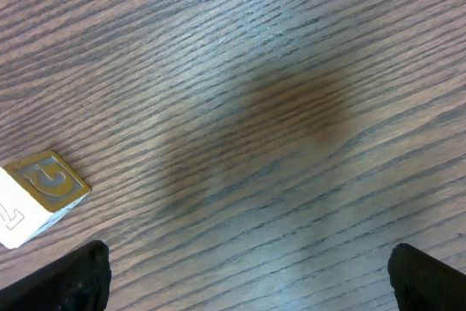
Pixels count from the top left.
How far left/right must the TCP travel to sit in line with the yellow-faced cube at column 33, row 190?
Left 107 mm.
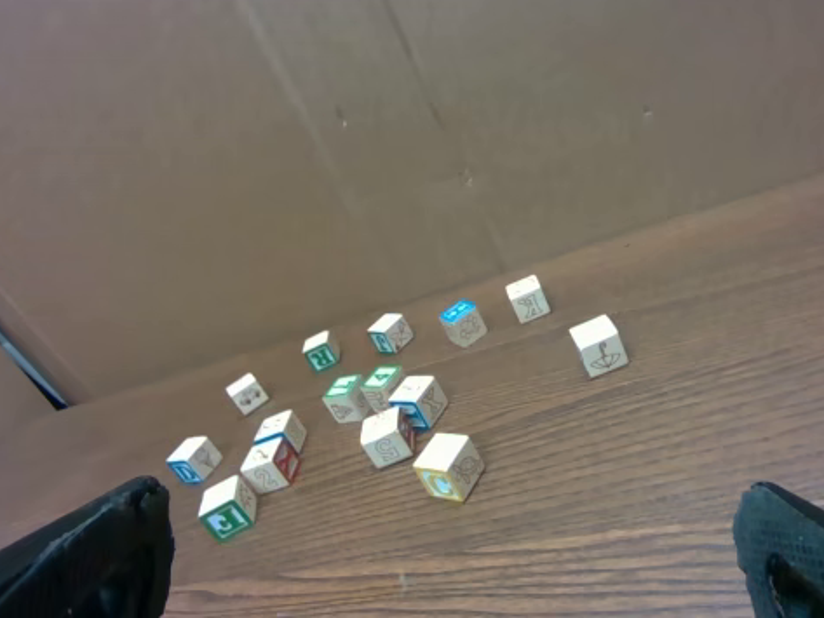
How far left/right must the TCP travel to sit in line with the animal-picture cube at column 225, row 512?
Left 185 mm.
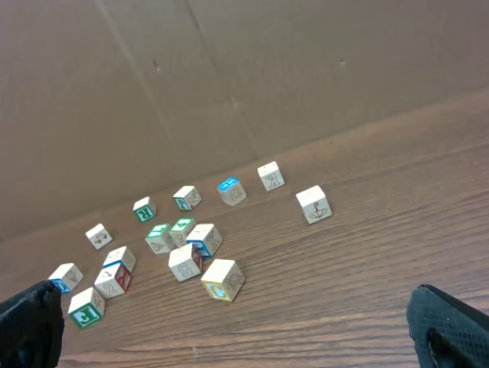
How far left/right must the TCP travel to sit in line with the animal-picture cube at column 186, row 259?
Left 70 mm.
